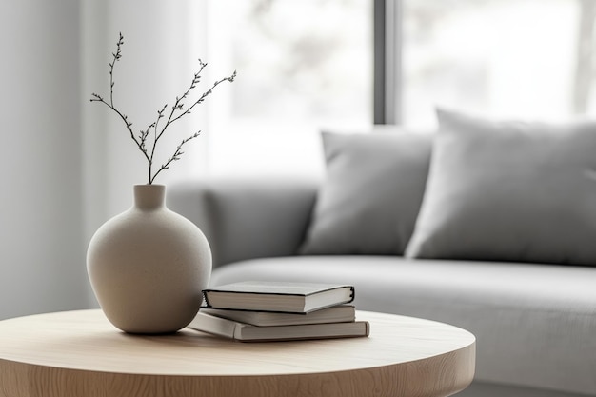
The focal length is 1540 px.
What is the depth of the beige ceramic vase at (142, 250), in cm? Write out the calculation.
Edges: (149, 184), (149, 333)
Physical size: about 23.0 cm
Size in pixels = 333 - 184 = 149 px
Distance from the camera = focal length * physical size / size in pixels = 1540 * 23.0 / 149 = 237.7 cm
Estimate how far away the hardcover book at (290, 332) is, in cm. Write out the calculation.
Edges: (188, 325), (369, 335)
Physical size: about 27.3 cm
Size in pixels = sqrt((369 - 188)^2 + (335 - 325)^2) = 181 px
Distance from the camera = focal length * physical size / size in pixels = 1540 * 27.3 / 181 = 232.3 cm
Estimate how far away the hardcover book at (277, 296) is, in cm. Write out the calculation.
Edges: (203, 295), (353, 300)
Physical size: about 22.8 cm
Size in pixels = sqrt((353 - 203)^2 + (300 - 295)^2) = 150 px
Distance from the camera = focal length * physical size / size in pixels = 1540 * 22.8 / 150 = 234.1 cm
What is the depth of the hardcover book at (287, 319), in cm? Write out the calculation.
Edges: (200, 311), (354, 307)
Physical size: about 23.3 cm
Size in pixels = sqrt((354 - 200)^2 + (311 - 307)^2) = 154 px
Distance from the camera = focal length * physical size / size in pixels = 1540 * 23.3 / 154 = 233.0 cm
